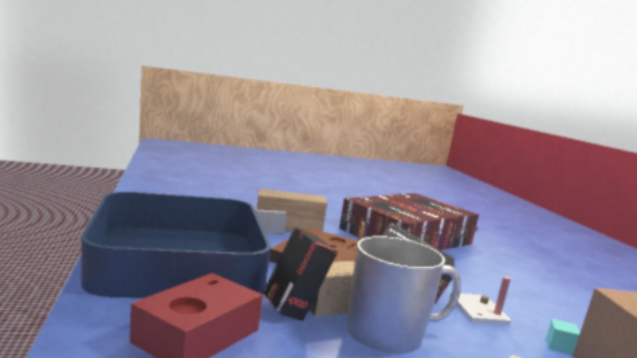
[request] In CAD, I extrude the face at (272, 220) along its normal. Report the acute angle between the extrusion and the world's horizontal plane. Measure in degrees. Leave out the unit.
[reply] 0
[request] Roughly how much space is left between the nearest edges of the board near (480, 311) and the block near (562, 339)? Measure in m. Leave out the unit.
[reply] 0.045
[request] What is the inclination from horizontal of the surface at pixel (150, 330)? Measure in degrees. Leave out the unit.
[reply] 90
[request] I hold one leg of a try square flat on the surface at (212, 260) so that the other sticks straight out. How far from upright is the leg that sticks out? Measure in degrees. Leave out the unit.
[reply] 89
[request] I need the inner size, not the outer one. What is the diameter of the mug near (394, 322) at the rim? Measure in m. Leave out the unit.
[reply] 0.095
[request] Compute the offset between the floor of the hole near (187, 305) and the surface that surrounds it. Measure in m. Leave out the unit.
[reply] 0.009
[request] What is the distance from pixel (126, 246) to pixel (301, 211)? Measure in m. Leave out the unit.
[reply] 0.317
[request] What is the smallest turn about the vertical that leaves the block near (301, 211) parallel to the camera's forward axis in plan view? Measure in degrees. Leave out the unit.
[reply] 84
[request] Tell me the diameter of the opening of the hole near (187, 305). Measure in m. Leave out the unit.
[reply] 0.039
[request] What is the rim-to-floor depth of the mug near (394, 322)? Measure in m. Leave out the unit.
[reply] 0.100
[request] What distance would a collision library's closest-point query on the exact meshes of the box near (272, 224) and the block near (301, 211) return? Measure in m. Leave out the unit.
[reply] 0.011
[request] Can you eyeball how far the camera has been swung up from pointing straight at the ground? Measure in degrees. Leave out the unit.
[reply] 78
